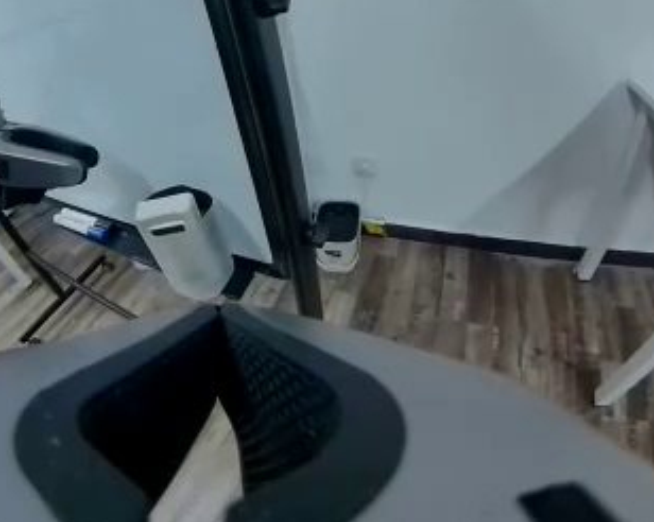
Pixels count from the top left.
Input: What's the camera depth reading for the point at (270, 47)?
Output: 171 millimeters
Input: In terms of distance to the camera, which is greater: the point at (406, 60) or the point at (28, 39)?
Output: The point at (406, 60)
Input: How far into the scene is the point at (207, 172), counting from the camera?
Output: 278 millimeters
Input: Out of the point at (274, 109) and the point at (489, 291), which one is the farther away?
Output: The point at (489, 291)
